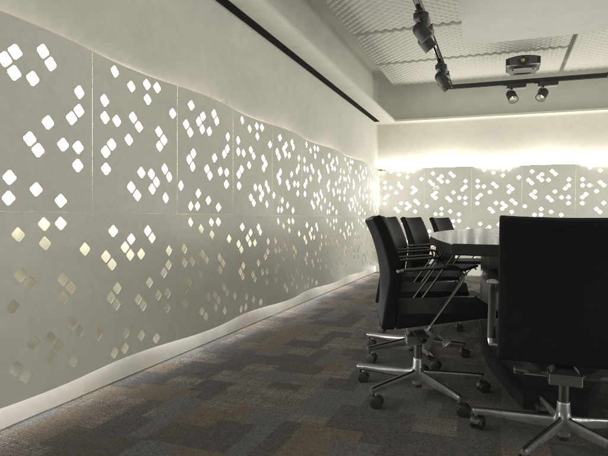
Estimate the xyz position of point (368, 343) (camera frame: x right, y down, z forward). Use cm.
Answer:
(37, 66, 303)

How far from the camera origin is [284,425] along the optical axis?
1.89 meters

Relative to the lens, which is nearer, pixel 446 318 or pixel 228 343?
pixel 446 318

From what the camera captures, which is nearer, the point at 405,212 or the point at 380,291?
the point at 380,291

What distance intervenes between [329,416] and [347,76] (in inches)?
139

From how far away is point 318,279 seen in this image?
15.9 feet

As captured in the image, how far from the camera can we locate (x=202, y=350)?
292 centimetres

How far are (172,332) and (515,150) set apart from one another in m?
5.43

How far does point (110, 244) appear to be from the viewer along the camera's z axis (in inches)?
87.8

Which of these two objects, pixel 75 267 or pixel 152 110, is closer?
pixel 75 267

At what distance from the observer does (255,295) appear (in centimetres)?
360

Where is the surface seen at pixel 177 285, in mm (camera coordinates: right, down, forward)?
(-650, 295, 2711)

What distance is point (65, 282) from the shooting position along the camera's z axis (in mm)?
2086

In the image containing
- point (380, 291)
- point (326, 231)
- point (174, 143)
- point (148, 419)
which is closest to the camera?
point (148, 419)

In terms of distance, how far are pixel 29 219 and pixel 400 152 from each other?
19.3 ft

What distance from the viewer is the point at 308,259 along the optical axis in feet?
14.9

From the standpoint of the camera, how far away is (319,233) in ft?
15.7

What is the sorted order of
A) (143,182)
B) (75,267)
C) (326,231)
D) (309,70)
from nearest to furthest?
(75,267)
(143,182)
(309,70)
(326,231)

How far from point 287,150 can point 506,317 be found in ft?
8.74

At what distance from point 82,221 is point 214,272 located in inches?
41.9

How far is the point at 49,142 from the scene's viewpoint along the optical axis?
193cm

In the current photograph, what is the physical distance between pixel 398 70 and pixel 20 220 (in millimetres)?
5246

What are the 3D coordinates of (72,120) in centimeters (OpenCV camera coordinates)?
(-93, -43, 211)
